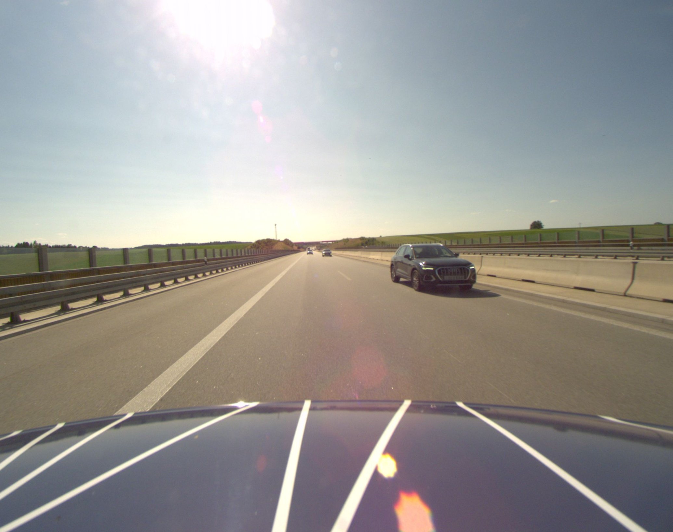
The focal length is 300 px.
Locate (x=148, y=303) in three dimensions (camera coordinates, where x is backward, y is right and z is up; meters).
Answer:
(-9.51, -6.45, -1.26)

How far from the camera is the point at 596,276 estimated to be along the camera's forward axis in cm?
846

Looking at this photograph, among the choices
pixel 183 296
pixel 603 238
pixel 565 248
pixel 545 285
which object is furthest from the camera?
pixel 565 248

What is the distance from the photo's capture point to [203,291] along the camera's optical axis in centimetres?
1206

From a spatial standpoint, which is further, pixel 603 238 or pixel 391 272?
pixel 603 238

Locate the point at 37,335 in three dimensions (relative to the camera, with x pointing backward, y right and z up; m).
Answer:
(-5.69, -6.33, -1.47)

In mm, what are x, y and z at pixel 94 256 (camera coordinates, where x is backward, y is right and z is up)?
(-9932, -8901, 352)

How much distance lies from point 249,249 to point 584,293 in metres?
34.2

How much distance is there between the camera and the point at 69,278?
28.7 ft

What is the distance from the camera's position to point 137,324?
6.68 metres

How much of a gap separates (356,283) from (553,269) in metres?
7.12

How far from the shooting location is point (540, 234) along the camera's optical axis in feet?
99.9

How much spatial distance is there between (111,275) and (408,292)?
37.2 feet

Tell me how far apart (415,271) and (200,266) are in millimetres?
12207

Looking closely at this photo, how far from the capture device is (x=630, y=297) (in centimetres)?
756

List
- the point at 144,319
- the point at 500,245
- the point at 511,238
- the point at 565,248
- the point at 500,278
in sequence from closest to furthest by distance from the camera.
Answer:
the point at 144,319 < the point at 500,278 < the point at 565,248 < the point at 511,238 < the point at 500,245

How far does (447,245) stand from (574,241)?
896 inches

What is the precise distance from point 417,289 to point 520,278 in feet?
11.4

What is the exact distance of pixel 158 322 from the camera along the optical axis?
22.5 ft

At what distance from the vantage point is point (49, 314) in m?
7.42

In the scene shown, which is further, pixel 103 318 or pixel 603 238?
pixel 603 238

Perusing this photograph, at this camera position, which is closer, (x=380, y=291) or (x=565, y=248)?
(x=380, y=291)

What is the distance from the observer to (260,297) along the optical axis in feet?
33.6
